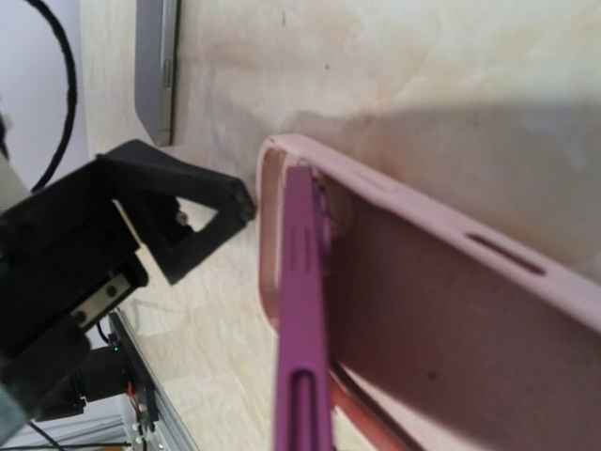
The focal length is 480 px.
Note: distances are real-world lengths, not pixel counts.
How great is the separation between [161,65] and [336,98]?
0.157m

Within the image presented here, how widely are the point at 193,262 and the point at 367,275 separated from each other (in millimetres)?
93

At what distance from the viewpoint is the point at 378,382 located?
13.1cm

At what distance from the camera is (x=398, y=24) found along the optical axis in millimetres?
115

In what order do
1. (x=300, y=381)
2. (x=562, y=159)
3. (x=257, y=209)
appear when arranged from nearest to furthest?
(x=300, y=381)
(x=562, y=159)
(x=257, y=209)

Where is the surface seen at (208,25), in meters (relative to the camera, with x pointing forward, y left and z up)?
(0.216, 0.041, 0.095)

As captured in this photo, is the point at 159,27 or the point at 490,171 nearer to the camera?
the point at 490,171

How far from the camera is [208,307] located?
27.9cm

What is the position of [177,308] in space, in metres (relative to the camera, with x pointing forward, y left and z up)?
(0.343, 0.087, -0.061)

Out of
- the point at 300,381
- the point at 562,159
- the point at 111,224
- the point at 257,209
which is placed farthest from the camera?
the point at 111,224

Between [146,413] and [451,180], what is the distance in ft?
1.635

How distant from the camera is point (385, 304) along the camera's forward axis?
0.127 meters

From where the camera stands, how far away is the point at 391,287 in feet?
0.410

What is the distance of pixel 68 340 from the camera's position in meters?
0.181

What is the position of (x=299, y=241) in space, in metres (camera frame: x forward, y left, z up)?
(0.095, -0.001, -0.003)

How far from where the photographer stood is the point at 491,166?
99 millimetres

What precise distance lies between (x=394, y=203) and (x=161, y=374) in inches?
15.64

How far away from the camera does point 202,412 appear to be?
0.336 m

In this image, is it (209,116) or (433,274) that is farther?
(209,116)

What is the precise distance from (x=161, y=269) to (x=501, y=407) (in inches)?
6.38

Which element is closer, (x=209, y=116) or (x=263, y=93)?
(x=263, y=93)

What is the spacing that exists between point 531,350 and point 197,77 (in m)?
0.205

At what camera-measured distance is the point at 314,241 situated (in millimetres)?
95
